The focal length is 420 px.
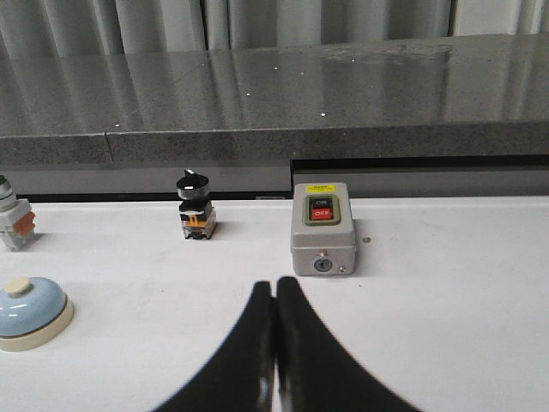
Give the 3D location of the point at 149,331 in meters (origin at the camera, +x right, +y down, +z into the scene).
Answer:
(-0.101, 0.112, 0.352)

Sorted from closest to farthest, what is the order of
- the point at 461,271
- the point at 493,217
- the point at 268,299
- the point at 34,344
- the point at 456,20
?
the point at 268,299 < the point at 34,344 < the point at 461,271 < the point at 493,217 < the point at 456,20

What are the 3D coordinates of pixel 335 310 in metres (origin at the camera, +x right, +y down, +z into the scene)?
(0.054, 0.096, 0.357)

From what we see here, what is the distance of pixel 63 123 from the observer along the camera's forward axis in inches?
22.10

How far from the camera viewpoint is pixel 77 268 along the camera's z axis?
0.437 meters

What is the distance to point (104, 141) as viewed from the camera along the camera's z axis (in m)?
0.515

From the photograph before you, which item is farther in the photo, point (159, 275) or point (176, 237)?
point (176, 237)

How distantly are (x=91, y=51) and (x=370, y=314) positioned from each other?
1.073 meters

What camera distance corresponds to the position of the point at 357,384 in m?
0.067

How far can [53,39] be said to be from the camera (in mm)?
1124

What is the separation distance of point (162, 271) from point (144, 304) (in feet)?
0.153

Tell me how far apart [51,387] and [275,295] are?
284 millimetres

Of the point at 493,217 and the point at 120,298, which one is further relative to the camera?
the point at 493,217

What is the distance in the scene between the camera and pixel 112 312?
375 mm

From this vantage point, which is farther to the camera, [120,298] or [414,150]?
[414,150]

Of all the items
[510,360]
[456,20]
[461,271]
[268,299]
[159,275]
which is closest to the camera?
[268,299]

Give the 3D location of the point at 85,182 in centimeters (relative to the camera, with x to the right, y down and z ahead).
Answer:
(-24.8, -1.8, 56.6)

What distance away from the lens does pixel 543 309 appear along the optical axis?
1.122 ft

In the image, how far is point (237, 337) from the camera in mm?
83

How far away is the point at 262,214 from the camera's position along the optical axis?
1.663ft

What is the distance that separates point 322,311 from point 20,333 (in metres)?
0.242

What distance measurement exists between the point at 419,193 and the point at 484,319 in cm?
20.8

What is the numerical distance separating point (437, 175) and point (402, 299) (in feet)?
0.660
